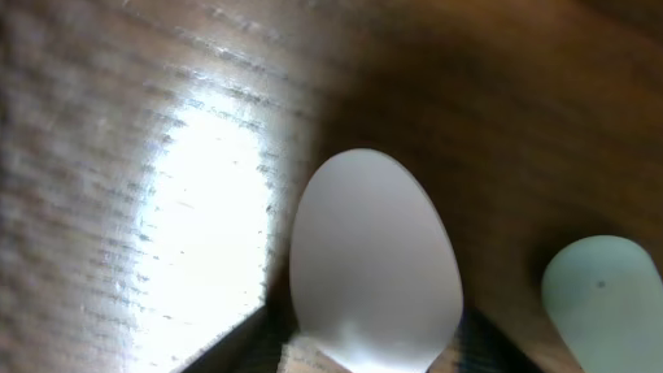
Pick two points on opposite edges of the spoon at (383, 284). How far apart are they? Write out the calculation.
True span ≈ 3.4 cm
Edge pixels: (291, 284), (459, 284)
Apparent span = 459 - 291 = 168 px
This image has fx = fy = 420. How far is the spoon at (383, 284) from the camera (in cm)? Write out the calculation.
Depth = focal length × true span / apparent span = 420 × 3.4 / 168 = 8.5 cm
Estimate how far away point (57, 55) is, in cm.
7.4
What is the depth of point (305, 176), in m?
0.082
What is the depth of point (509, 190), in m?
0.082
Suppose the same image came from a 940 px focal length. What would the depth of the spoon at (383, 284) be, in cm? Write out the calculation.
Depth = focal length × true span / apparent span = 940 × 3.4 / 168 = 19.0 cm
